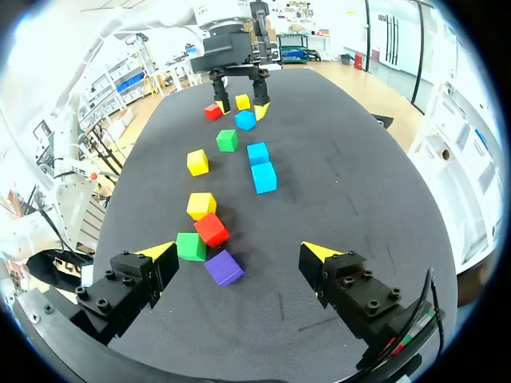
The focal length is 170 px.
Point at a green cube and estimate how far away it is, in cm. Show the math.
Position in the image: (226, 139)
Edges: (216, 140), (237, 140)
Apparent size = 237 − 216 = 21 px
Real size ≈ 3.8 cm
Depth = focal length × real size / apparent size = 170 × 3.8 / 21 = 30.8 cm
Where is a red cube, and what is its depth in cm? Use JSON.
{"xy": [210, 227], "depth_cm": 19.4}
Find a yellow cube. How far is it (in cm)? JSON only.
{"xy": [197, 163], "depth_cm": 27.2}
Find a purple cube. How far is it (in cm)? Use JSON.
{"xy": [222, 266], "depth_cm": 16.4}
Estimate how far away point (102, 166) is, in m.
1.809
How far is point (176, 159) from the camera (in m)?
0.330
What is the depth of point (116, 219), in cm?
26.3
